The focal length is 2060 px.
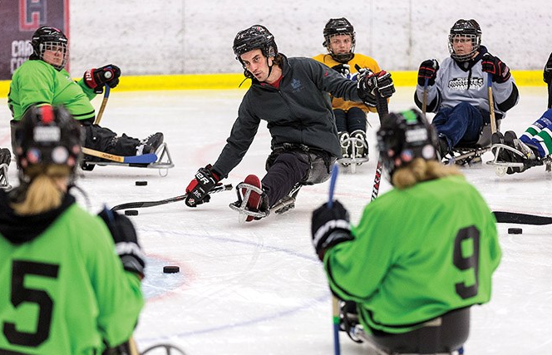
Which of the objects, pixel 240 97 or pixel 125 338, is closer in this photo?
pixel 125 338

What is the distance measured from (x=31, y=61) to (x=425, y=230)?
7.44 metres

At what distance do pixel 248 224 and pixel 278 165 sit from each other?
0.32 meters

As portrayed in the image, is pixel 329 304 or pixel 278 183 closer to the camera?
pixel 329 304

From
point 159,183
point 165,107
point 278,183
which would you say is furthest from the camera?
point 165,107

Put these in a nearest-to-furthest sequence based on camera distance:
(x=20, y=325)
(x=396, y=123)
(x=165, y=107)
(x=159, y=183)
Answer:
(x=20, y=325) < (x=396, y=123) < (x=159, y=183) < (x=165, y=107)

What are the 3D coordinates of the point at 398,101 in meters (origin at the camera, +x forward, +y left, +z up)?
(18.50, -1.10, 0.68)

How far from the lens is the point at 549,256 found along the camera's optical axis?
8.15 meters

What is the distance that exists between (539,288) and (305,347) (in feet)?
5.28

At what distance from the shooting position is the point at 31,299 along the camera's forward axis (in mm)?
3822

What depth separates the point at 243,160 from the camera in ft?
45.4

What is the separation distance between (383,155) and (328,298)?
2.27 meters

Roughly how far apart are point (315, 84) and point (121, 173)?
3.21m

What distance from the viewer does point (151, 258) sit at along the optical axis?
27.0 feet

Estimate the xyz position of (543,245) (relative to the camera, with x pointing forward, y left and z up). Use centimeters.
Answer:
(856, -111, -28)

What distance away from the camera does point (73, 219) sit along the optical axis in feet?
12.6

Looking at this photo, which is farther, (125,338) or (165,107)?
(165,107)

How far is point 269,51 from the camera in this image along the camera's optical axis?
943 centimetres

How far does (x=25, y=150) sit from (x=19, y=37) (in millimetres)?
15718

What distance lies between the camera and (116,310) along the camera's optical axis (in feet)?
12.9

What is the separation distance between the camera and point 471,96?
510 inches

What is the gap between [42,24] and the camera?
1974 cm

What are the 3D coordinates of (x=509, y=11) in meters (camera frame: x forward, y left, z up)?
(20.44, -2.31, 1.65)
